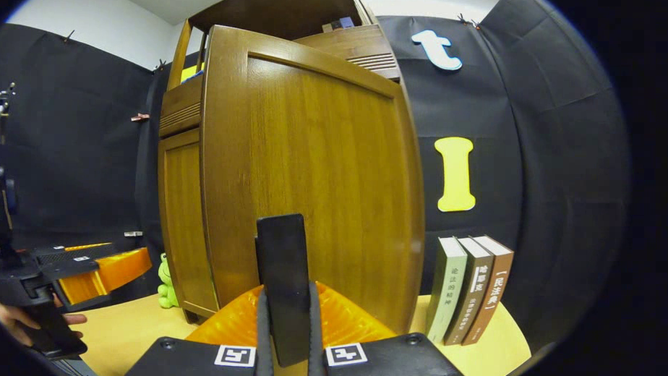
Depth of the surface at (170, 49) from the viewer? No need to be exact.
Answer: 1.32m
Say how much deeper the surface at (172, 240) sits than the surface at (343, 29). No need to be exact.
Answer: 0.10m
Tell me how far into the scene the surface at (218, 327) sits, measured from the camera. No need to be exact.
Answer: 0.08m
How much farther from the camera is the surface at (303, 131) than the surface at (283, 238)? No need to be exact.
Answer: 0.07m
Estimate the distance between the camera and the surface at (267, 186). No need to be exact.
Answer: 0.17m
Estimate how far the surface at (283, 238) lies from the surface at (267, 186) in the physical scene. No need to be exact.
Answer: 0.06m
